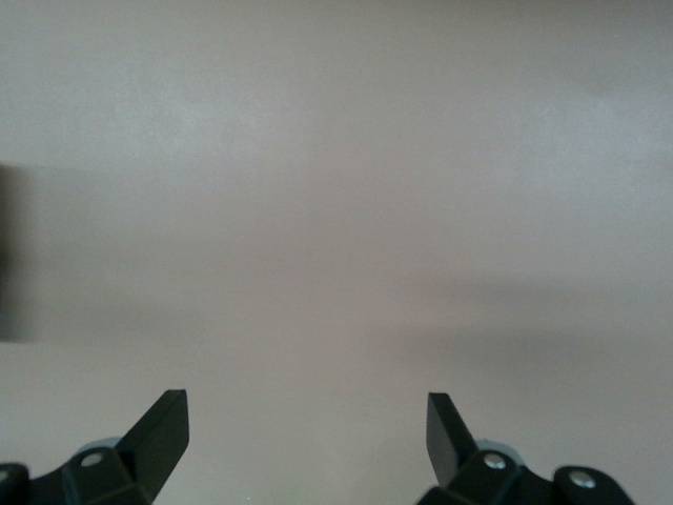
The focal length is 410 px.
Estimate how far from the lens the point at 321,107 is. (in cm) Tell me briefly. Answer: I'd estimate 52 centimetres.
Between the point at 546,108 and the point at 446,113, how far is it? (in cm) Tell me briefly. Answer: Somewhere around 13 centimetres.
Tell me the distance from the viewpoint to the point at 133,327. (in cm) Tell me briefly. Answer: The depth is 58 centimetres.
